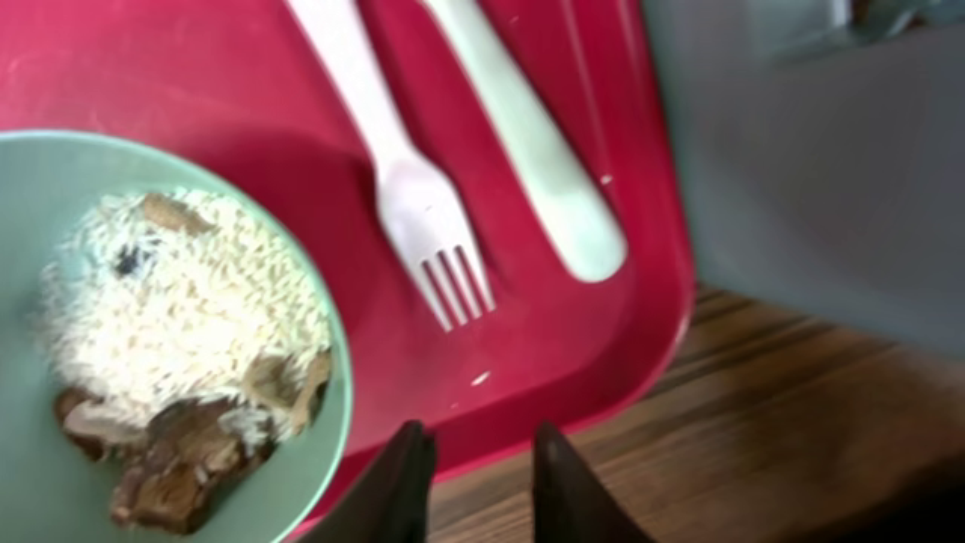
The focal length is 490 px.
Query: How far forward of the tool tip is the glossy red tray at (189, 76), along the tool axis? Round it. Reply in plain English.
Result: It's 9 cm.
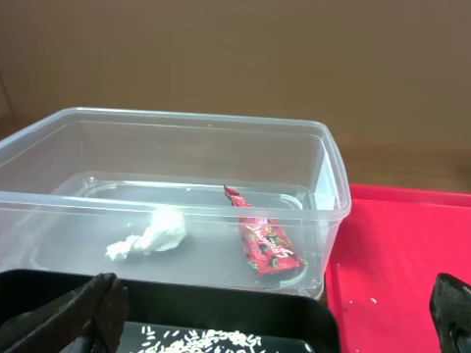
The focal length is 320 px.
Query: How far forward of the tool tip is the black tray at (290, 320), along the tool axis? Round it. Reply in plain English.
Result: It's 11 cm.
